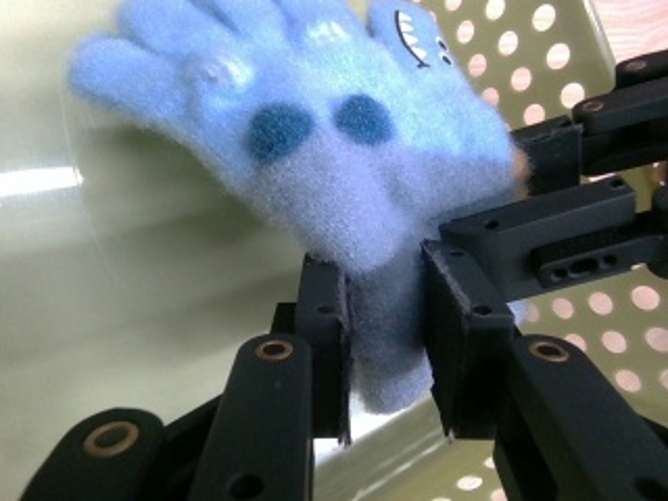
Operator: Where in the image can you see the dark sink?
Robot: can't see any dark sink
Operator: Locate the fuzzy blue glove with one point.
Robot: (341, 157)
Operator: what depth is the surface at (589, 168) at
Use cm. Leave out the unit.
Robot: 12.3
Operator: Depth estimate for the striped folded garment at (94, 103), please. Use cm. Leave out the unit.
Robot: can't see any striped folded garment
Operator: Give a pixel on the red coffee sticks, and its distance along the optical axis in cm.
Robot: red coffee sticks not visible
